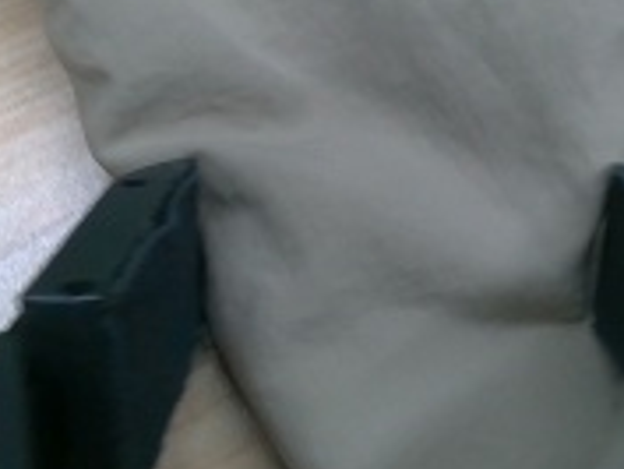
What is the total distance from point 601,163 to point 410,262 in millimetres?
30

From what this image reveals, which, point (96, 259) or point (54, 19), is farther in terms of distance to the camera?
point (54, 19)

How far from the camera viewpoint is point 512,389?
0.092 metres

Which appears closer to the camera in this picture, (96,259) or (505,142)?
(96,259)

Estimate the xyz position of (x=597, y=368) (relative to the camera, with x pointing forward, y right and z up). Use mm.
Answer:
(93, 35, -16)

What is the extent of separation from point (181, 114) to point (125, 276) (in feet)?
0.113

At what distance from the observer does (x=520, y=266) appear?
0.311 feet

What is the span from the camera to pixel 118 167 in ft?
0.321

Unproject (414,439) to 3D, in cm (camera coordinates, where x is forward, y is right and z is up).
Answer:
(8.8, 1.2, -2.3)

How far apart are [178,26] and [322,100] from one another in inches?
0.87

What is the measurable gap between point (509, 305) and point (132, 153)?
51 millimetres

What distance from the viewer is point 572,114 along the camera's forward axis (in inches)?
3.98

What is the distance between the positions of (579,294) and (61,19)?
0.077 metres

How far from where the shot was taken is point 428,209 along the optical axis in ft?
0.315

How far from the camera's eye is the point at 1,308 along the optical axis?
107mm

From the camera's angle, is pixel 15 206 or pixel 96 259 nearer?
pixel 96 259

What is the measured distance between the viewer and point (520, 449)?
0.089 m

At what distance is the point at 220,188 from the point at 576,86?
0.163 feet

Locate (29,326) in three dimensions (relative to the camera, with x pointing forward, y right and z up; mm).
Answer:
(69, -25, -8)

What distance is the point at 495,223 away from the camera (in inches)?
3.80

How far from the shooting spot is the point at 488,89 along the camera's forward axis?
10.1 cm
